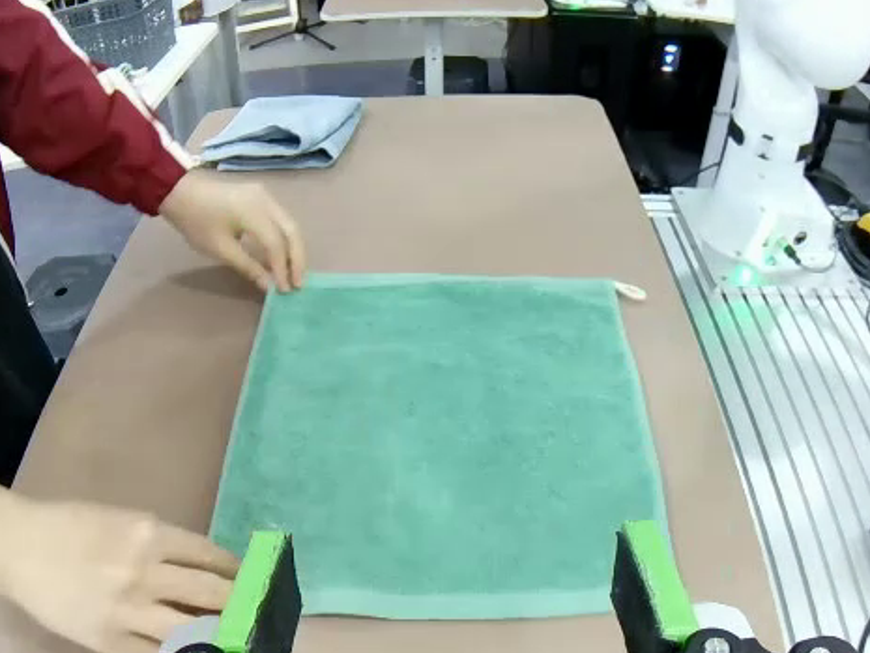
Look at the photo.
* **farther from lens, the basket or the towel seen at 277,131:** The basket
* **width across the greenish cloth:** 33.1 centimetres
